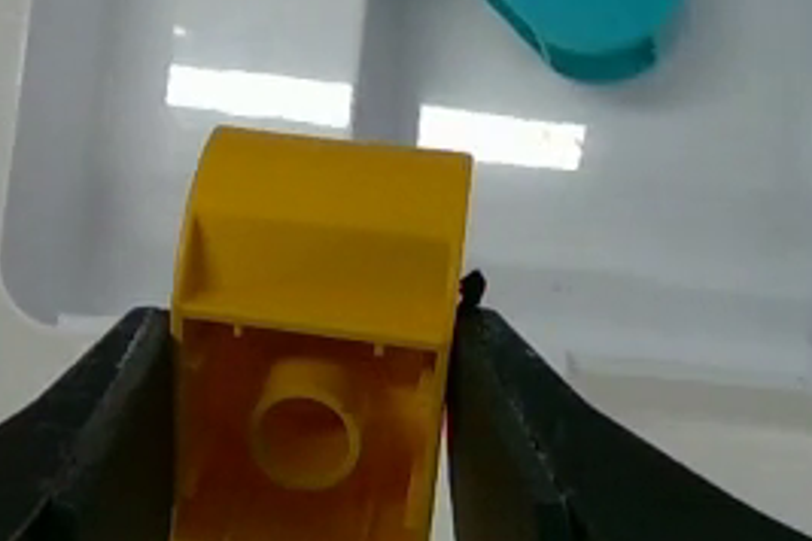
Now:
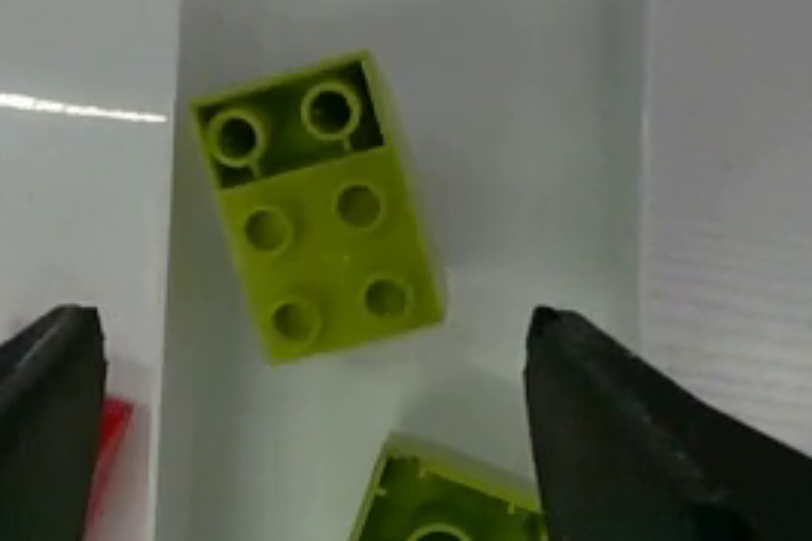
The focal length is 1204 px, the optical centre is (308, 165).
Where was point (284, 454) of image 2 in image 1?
out of view
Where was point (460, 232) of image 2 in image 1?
out of view
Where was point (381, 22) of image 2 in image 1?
out of view
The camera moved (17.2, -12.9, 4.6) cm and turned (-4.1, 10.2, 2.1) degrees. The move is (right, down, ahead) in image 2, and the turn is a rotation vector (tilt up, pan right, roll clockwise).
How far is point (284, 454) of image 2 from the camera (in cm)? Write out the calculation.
Match in image 1: out of view, so can't triangulate
Estimated depth ≈ 22.8 cm
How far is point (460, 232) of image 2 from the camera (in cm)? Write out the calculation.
Match in image 1: out of view, so can't triangulate
Estimated depth ≈ 22.7 cm
